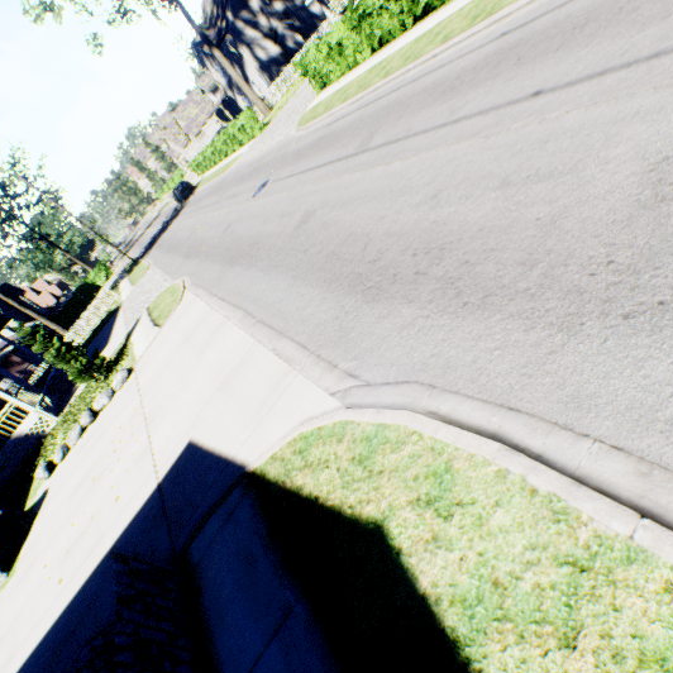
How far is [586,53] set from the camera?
20.1 feet

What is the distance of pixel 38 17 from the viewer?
98.0 feet

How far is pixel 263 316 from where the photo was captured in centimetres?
852

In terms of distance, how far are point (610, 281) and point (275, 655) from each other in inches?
174

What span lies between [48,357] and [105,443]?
618 centimetres

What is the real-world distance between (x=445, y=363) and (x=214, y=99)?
6019 cm

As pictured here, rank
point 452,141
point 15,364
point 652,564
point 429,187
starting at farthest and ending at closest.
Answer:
point 15,364, point 452,141, point 429,187, point 652,564

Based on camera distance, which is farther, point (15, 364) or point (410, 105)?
point (15, 364)

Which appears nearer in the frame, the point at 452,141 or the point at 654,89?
the point at 654,89

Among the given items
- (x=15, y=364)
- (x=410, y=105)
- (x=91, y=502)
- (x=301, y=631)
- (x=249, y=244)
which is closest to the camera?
(x=301, y=631)

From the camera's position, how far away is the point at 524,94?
6.64 meters

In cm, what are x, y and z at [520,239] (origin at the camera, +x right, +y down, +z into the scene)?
(208, -111, 474)

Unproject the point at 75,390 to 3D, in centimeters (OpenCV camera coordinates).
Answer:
(-1338, 274, 1995)

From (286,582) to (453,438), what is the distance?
216 centimetres

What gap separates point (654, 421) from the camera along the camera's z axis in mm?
2867

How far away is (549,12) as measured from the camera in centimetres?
788

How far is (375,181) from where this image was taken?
878 centimetres

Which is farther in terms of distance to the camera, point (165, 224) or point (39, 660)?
point (165, 224)

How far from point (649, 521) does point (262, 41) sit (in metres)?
48.6

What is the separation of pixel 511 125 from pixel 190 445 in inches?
296

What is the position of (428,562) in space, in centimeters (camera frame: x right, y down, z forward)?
(70, 174, 318)

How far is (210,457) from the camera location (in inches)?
254

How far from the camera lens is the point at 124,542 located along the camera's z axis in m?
6.88
